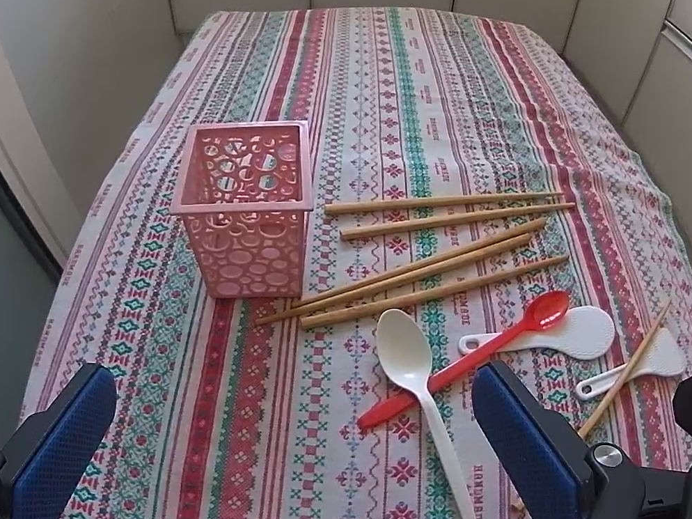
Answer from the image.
[request] If the white spoon near (403, 348) stays put and the red spoon near (546, 311) is nudged sideways toward it, is the red spoon near (546, 311) nudged left or right? Return JSON.
[reply] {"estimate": "left"}
[request] Is pulling the white spoon near (403, 348) to the right in the photo a way to move it away from the red spoon near (546, 311)? Return JSON.
[reply] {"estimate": "no"}
